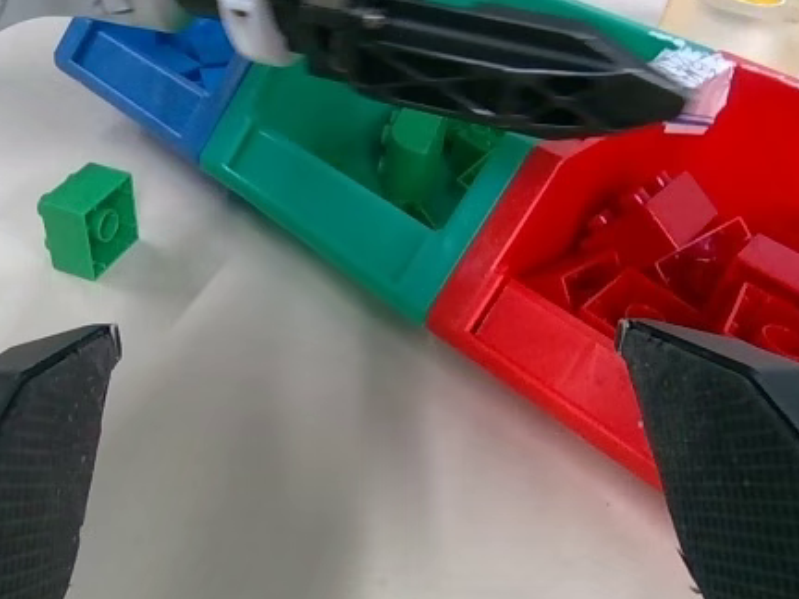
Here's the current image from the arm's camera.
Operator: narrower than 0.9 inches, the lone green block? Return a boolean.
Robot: false
